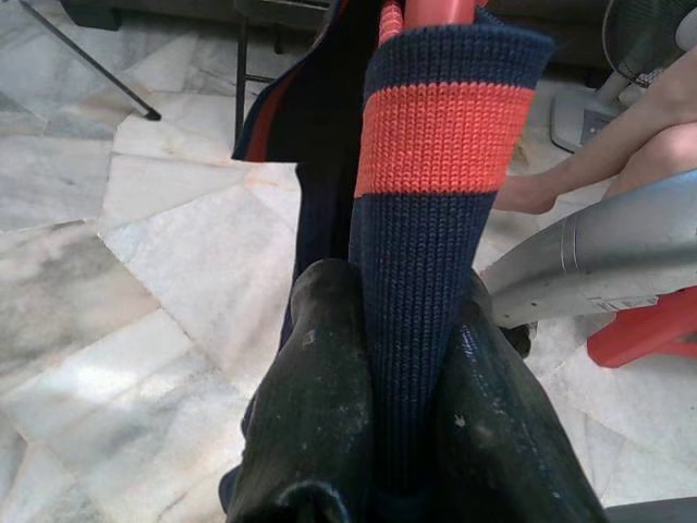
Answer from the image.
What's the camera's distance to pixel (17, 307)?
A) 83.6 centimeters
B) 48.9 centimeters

A)

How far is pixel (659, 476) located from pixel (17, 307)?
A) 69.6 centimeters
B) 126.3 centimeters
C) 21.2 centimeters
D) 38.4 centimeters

B)

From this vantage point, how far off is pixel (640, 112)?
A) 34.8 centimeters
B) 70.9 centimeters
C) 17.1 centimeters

B)

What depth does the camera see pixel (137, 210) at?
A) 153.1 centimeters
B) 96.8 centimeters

B)

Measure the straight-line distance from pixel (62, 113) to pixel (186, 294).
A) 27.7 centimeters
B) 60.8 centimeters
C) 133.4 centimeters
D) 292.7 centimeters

B)

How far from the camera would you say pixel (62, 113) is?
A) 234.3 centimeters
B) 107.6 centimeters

B)

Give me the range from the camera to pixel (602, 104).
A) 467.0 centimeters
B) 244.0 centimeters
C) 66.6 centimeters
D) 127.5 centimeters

D)

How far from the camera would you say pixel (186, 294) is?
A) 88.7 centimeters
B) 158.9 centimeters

A)

